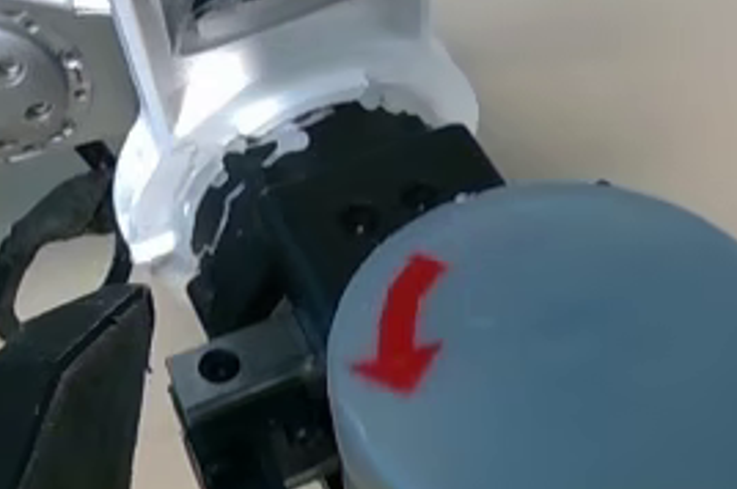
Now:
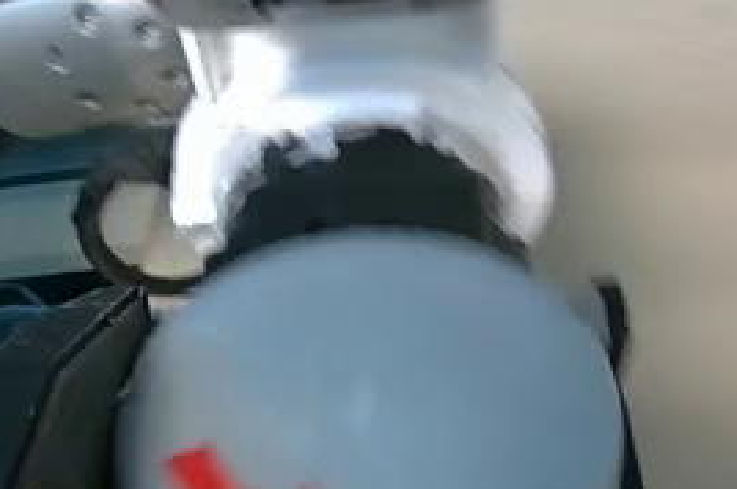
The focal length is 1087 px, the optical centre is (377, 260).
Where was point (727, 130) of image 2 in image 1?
[581, 61]
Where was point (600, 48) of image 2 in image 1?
out of view
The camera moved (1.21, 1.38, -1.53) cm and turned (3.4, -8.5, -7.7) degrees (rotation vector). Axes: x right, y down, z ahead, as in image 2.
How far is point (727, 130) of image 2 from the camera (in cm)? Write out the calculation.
Match in image 1: (581, 61)
Lens distortion: small
Corrected for the turn = (581, 61) rotated by (-3.4, 8.5, 7.7) degrees = (773, 161)
Shift in x = 773 - 727 = 46 px
Pixels from centre = 773 - 377 = 396 px
Depth = (focal length * move right - pixels from centre * move ahead) / shift = (1087 * 1.21 - 396 * (-1.53)) / 46 = (1315.27 - (-605.88)) / 46 = 1921.15 / 46 = 41.8 cm
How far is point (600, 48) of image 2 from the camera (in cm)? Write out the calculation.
Match in image 1: out of view, so can't triangulate
Depth: about 47.9 cm
